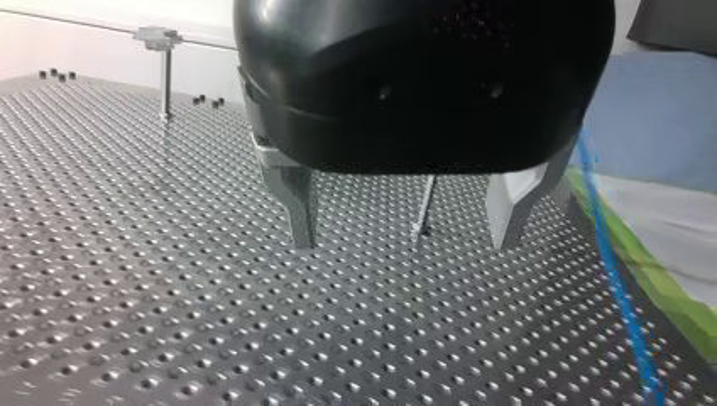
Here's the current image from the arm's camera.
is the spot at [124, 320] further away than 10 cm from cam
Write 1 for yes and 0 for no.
1
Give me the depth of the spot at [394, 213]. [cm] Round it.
That's 51 cm.
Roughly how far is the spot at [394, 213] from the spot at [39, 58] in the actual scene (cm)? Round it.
roughly 119 cm
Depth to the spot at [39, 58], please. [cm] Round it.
Its depth is about 127 cm.
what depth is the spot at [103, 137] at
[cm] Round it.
58 cm, roughly.
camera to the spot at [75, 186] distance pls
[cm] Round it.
Depth: 45 cm.
